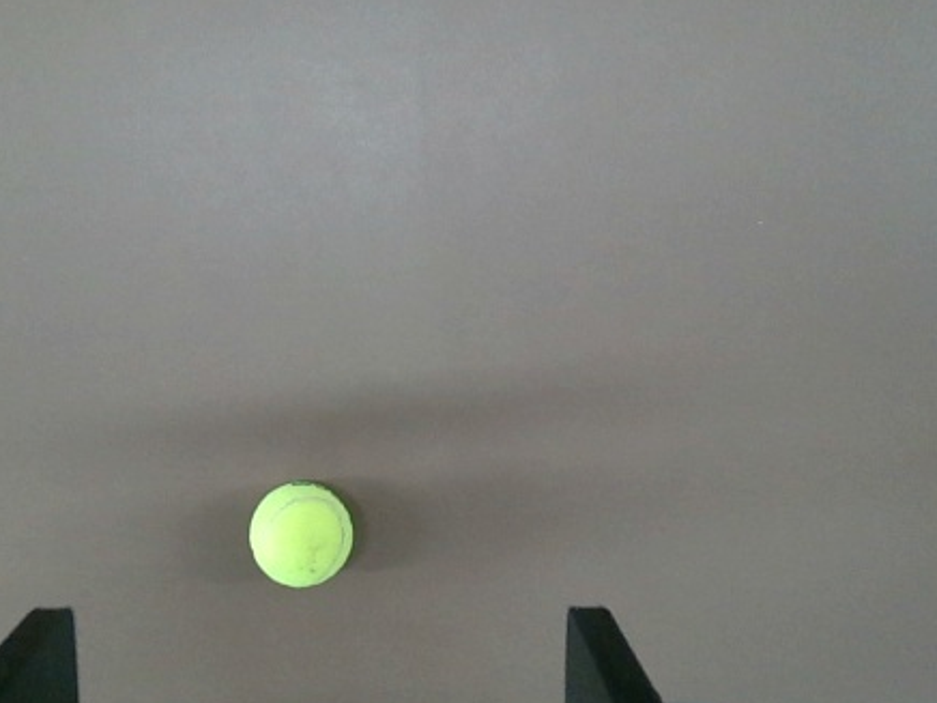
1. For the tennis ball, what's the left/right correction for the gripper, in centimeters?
Left 3.9 cm
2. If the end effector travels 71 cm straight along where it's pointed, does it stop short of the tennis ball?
No
